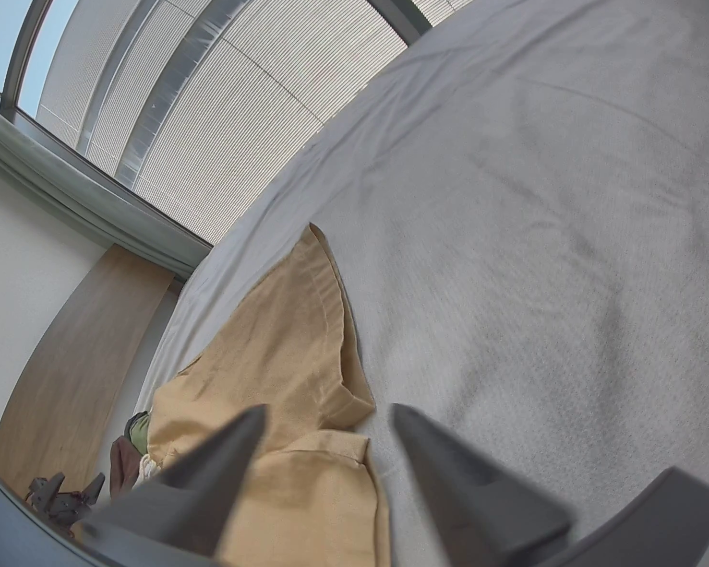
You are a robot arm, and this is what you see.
- Would you say pixel x=264, y=234 or pixel x=188, y=244 is farther from the camera?
- Pixel x=188, y=244.
- What distance separates pixel x=287, y=132 from the camera? I need it in inches.
- 35.8in.
- which one is more distant pixel x=555, y=260 or pixel x=388, y=211
- Pixel x=388, y=211.
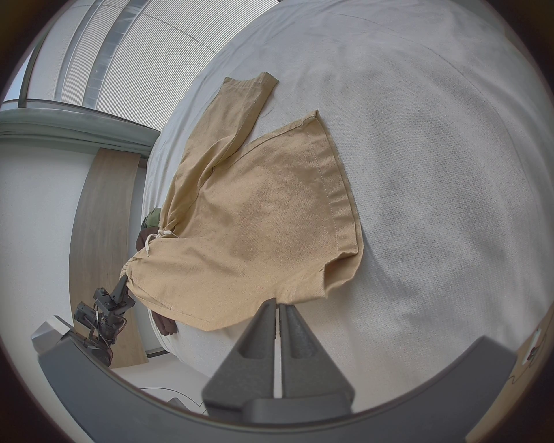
- Would you say pixel x=181, y=240 or pixel x=150, y=179 is farther from the camera?
- Pixel x=150, y=179.
- What distance separates pixel x=372, y=257 from the camera? I need it in inches.
- 4.5in.
- which one is more distant pixel x=341, y=92 or pixel x=288, y=91
- Pixel x=288, y=91.
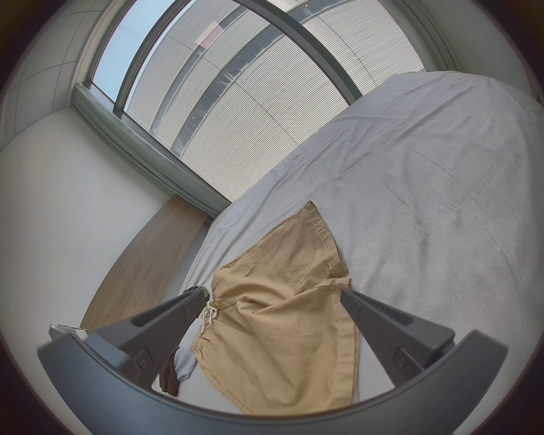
- Would you say pixel x=363, y=201 or pixel x=333, y=286 is farther from the camera?
- Pixel x=363, y=201.
- What distance separates pixel x=239, y=87 from the camera? I need it in inches.
- 31.7in.
- which one is more distant pixel x=151, y=144 or pixel x=289, y=195
- Pixel x=151, y=144.
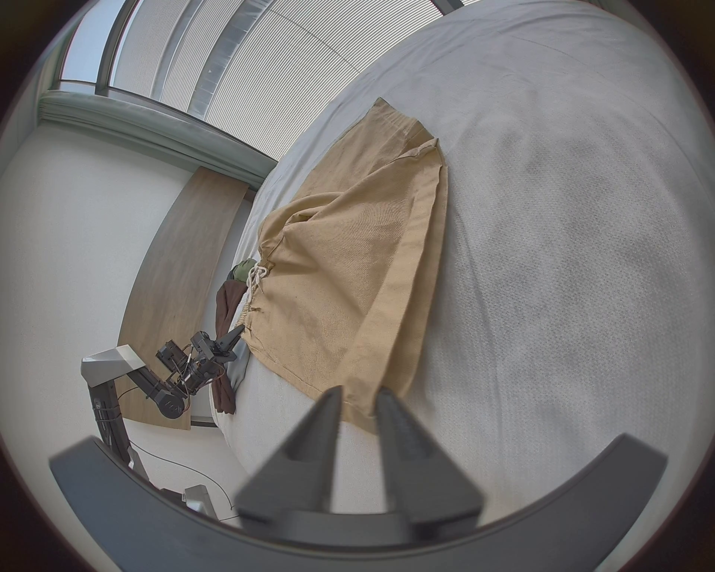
- Would you say pixel x=514, y=291 or pixel x=484, y=148 is farther from the camera?
- Pixel x=484, y=148.
- What distance separates pixel x=201, y=236 from the camera? I need it in inches.
- 35.2in.
- which one is more distant pixel x=441, y=325 or pixel x=349, y=253
- Pixel x=349, y=253.
